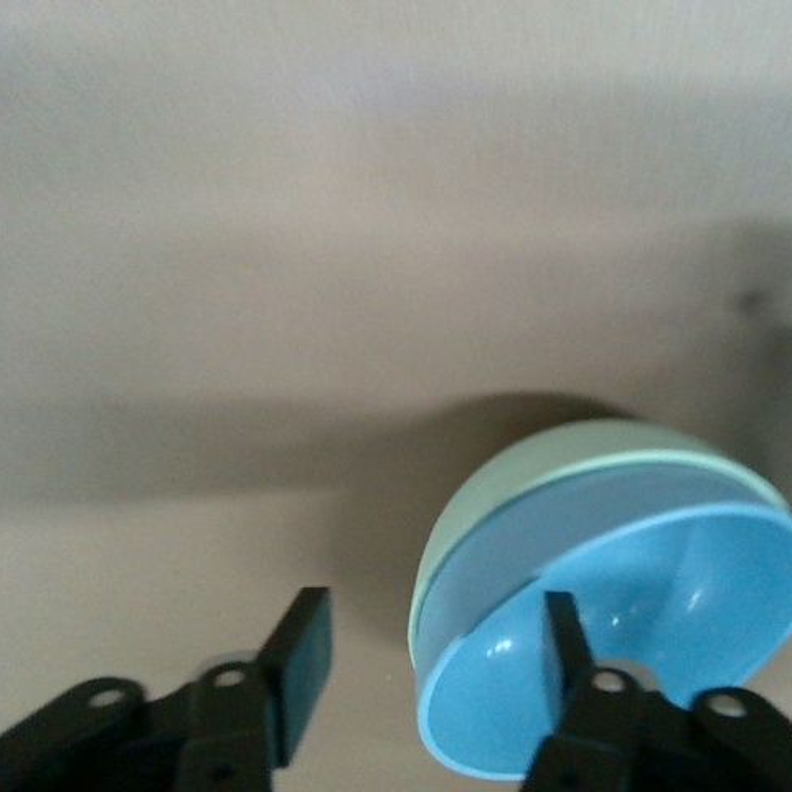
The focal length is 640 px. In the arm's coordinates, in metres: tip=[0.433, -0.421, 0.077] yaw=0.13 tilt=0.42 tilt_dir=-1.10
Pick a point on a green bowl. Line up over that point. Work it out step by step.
Green bowl: at (480, 490)
Spot straight below the gripper: (431, 612)
Error right in the picture ≈ 0.018 m
Error up in the picture ≈ 0.016 m
Picture right, in the arm's axes = (cos(yaw), sin(yaw)) = (cos(0.13), sin(0.13)) = (0.992, 0.130)
Picture up, in the arm's axes = (-sin(yaw), cos(yaw)) = (-0.130, 0.992)
Move = error right × picture right + error up × picture up = 0.018 × (0.992, 0.130) + 0.016 × (-0.130, 0.992) = (0.016, 0.018) m
Target = tip + move = (0.433, -0.421) + (0.016, 0.018) = (0.449, -0.403) m
Length of the move = √(0.016² + 0.018²) = 0.024 m
Already lined up (within 0.02 m)? 0.024 ≥ 0.02, so no
